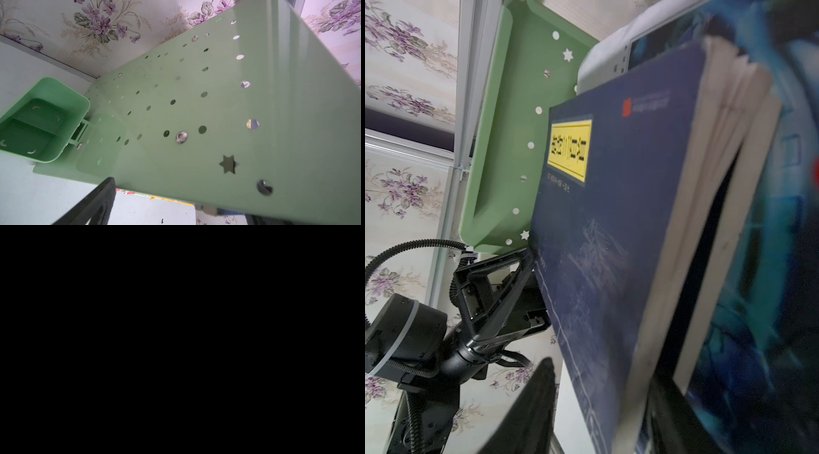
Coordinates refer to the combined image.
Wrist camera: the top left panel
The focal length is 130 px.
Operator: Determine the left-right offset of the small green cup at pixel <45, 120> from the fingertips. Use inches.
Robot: 8.8 in left, more or less.
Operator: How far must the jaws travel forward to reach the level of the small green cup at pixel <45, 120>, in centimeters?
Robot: The small green cup at pixel <45, 120>: 12.7 cm.
